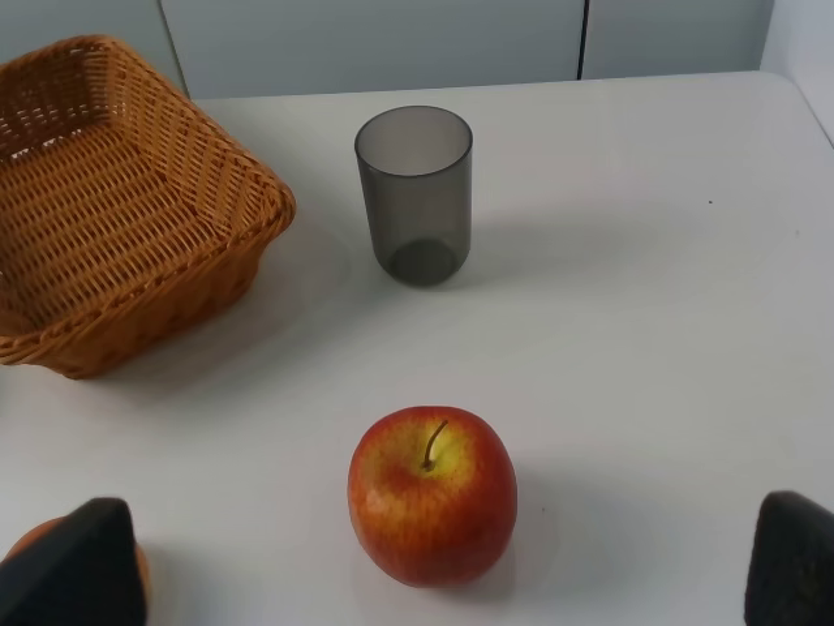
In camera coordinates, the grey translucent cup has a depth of four hundred forty-eight millimetres.
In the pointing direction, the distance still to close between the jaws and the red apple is one hundred eighty-three millimetres.
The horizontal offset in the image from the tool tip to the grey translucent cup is three millimetres left.
